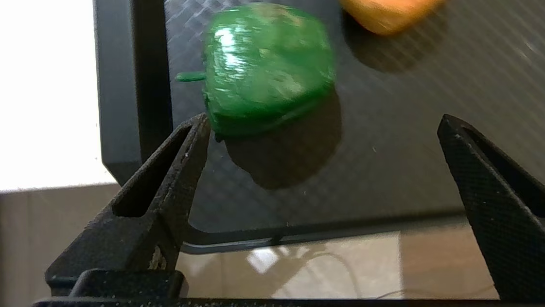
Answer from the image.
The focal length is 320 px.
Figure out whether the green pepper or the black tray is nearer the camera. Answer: The green pepper.
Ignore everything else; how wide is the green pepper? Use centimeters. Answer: Approximately 7.5 centimetres.
